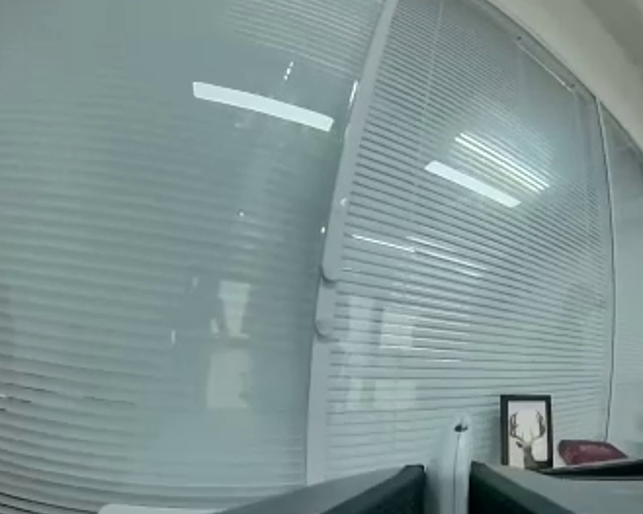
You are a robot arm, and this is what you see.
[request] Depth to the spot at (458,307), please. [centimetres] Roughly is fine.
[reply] around 61 cm
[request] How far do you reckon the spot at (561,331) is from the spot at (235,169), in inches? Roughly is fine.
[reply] around 37 in
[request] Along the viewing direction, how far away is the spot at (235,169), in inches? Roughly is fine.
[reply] around 23 in
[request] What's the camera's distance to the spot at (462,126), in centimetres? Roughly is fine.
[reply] around 73 cm
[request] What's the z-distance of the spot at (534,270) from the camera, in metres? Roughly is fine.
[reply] around 0.69 m
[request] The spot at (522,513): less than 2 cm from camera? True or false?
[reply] false
